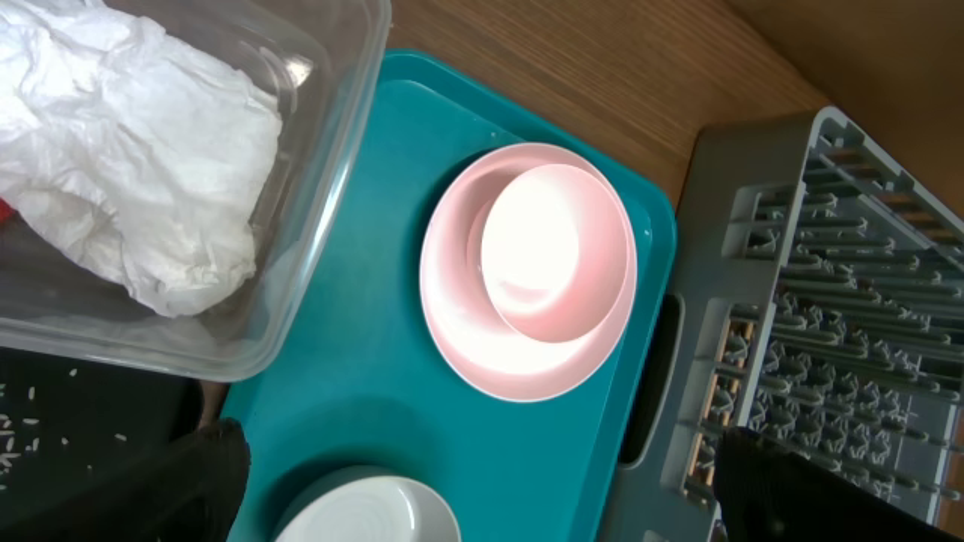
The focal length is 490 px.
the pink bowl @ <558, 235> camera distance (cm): 38.0
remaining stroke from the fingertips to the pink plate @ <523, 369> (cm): 22.7
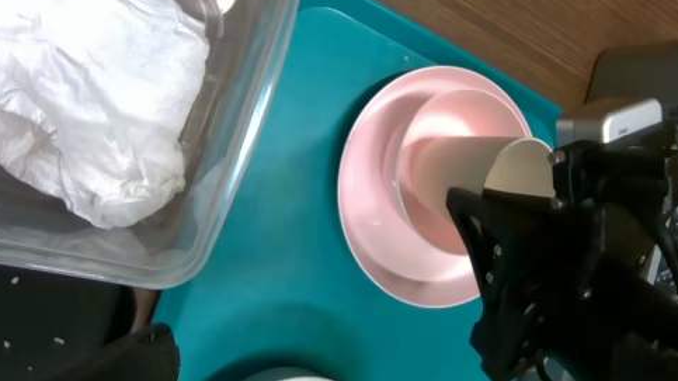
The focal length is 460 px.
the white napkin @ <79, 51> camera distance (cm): 22.6
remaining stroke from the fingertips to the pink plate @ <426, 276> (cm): 22.6
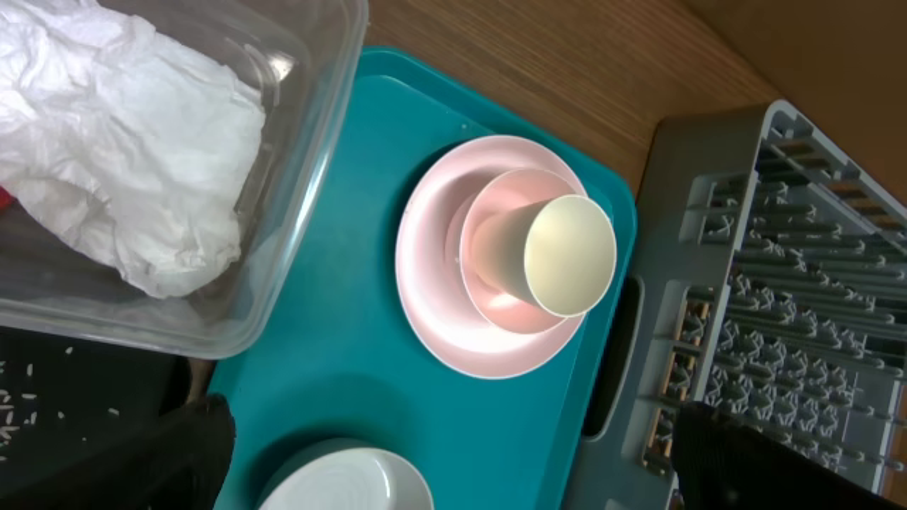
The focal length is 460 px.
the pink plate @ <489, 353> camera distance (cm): 36.5
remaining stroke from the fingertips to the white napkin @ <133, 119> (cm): 16.2
